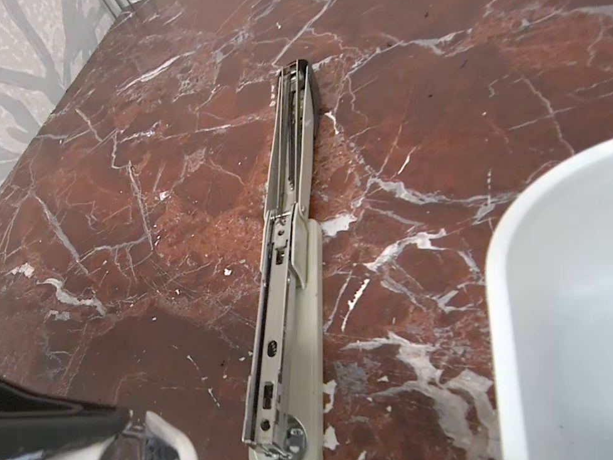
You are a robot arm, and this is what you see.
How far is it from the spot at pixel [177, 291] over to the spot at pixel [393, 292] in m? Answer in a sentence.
The distance separating the spot at pixel [177, 291] and the spot at pixel [393, 292] is roughly 0.149 m.
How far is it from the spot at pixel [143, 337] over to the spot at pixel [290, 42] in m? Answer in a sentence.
The distance separating the spot at pixel [143, 337] and the spot at pixel [290, 42] is roughly 0.292 m.
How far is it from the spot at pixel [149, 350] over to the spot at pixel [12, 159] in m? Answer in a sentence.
The distance separating the spot at pixel [149, 350] and the spot at pixel [12, 159] is roughly 0.543 m.
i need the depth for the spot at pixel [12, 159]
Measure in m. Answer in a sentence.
The camera sees the spot at pixel [12, 159] at a depth of 0.620 m.
